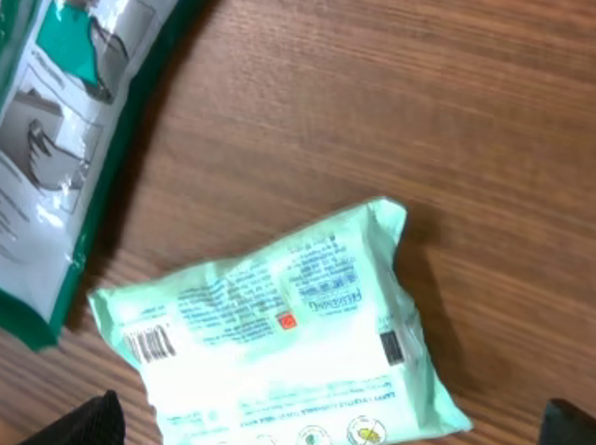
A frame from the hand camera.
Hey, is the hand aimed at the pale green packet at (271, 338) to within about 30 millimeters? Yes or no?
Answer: no
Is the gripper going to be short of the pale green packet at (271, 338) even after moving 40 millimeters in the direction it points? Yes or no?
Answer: yes
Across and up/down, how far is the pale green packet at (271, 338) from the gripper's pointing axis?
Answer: left by 20 millimeters, then down by 37 millimeters
